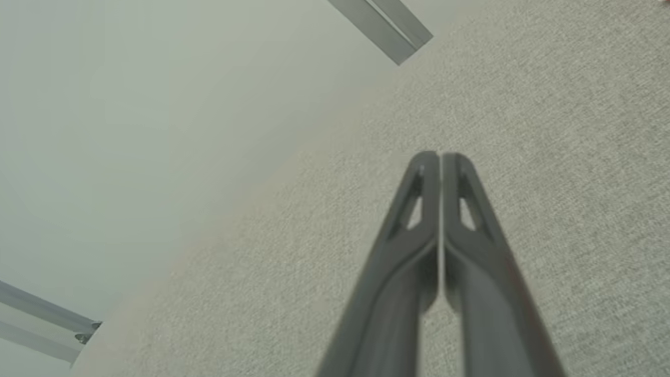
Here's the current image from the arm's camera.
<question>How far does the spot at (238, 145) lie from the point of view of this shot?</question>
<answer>approx. 89.1 centimeters</answer>
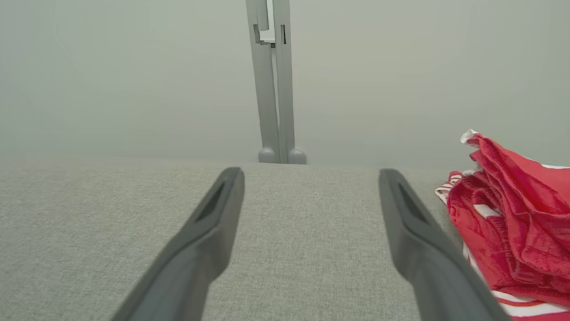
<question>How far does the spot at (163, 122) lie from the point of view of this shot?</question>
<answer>approx. 78.5 centimeters</answer>
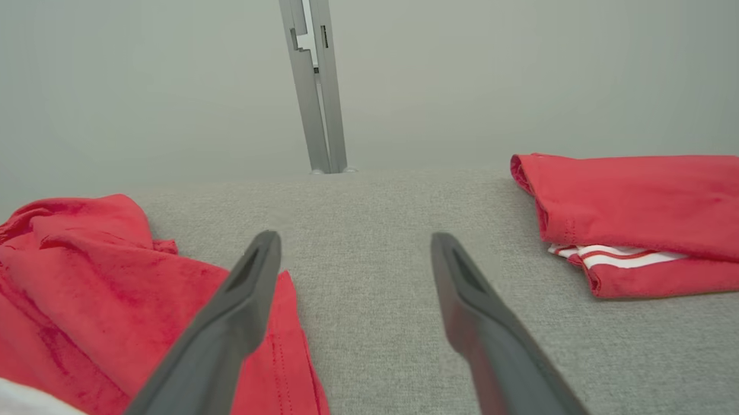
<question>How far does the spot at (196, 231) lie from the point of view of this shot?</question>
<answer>approx. 33.7 centimeters</answer>
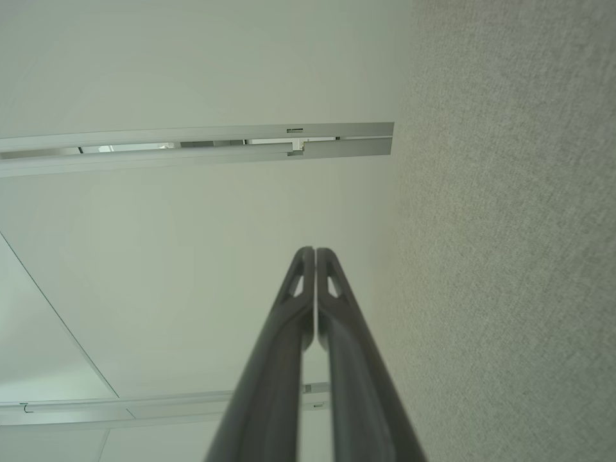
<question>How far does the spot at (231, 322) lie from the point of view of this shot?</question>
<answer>approx. 102.2 centimeters</answer>
